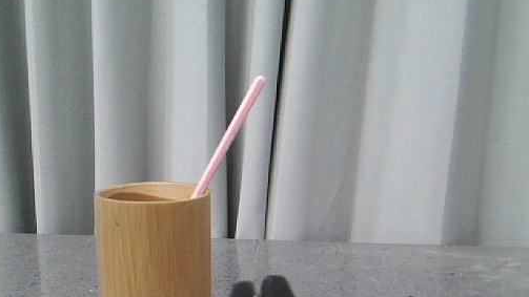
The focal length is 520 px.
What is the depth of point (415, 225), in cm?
70.6
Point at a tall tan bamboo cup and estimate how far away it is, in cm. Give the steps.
Position in the image: (153, 231)
Edges: (99, 285), (210, 282)
Apparent size = sqrt((210 - 99)^2 + (285 - 282)^2) = 111 px
Real size: about 7.6 cm
Distance = focal length * real size / apparent size = 520 * 7.6 / 111 = 35.6 cm
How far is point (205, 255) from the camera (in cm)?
36.3
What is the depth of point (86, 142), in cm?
74.4
